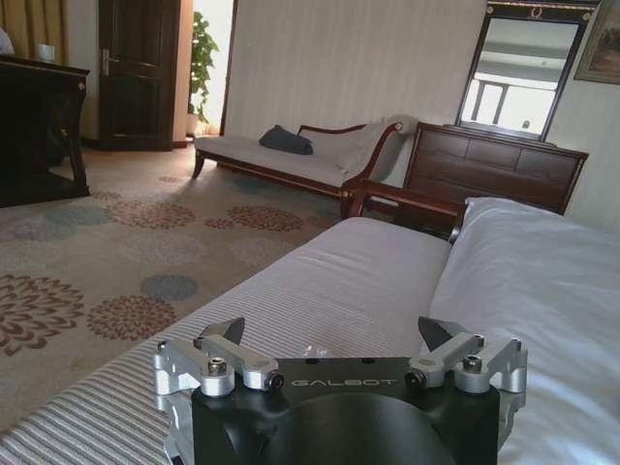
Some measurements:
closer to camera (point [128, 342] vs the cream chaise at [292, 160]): Point [128, 342]
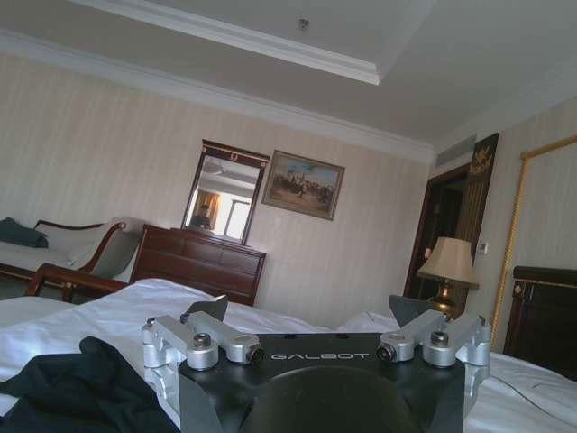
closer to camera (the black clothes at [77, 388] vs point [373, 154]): The black clothes at [77, 388]
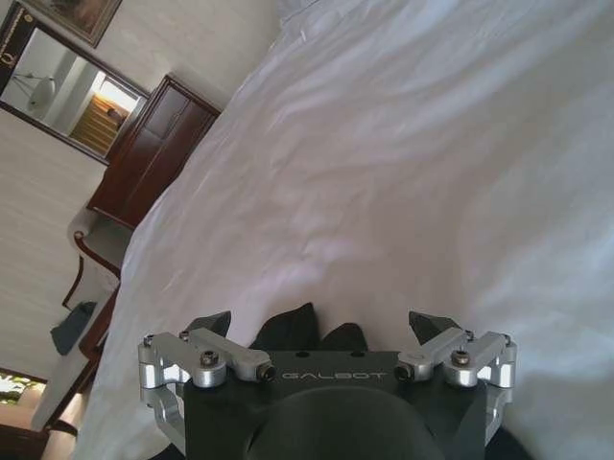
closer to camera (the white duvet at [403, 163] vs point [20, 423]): The white duvet at [403, 163]
